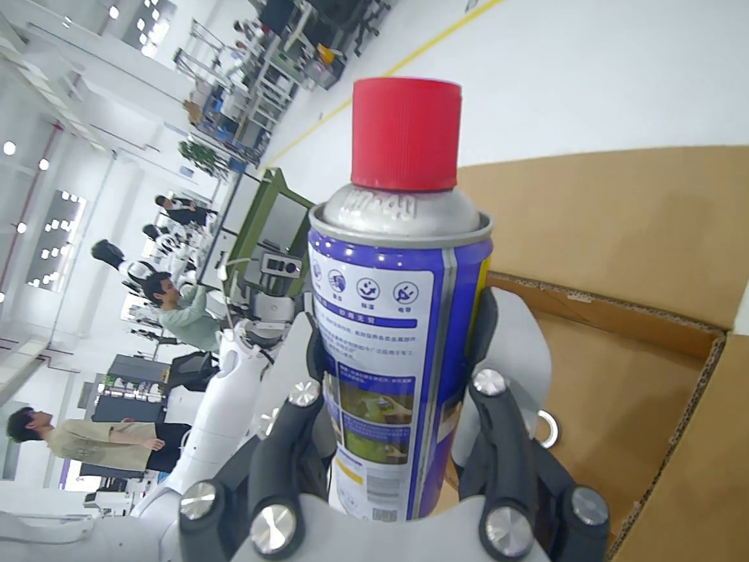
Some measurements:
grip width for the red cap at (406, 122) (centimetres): 3
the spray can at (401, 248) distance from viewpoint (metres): 0.09
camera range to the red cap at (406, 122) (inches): 3
